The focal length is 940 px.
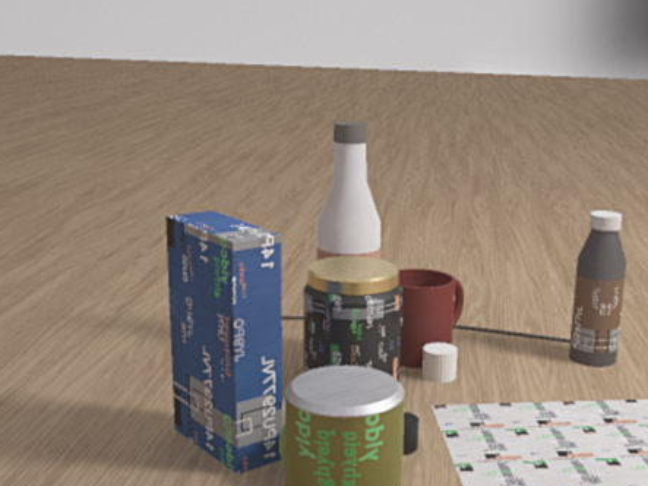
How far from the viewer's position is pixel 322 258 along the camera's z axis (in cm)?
88.5

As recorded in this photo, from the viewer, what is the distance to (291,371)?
897 millimetres

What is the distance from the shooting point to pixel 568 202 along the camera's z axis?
5.576 feet

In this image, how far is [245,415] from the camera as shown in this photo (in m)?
0.690

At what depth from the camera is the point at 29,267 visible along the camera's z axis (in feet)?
4.081

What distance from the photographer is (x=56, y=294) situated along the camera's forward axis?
44.44 inches

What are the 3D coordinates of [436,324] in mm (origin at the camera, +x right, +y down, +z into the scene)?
(108, 78, 896)

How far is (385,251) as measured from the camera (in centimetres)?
134.2

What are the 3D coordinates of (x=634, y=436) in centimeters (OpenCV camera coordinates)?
(25.6, 16.0, 75.3)

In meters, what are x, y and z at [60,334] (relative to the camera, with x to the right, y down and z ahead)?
(-0.270, 0.095, 0.996)

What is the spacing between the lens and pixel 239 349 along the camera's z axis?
67.5 centimetres

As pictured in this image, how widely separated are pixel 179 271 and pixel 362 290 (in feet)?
0.512

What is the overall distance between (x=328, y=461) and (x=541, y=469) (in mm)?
223

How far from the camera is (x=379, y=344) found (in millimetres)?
804
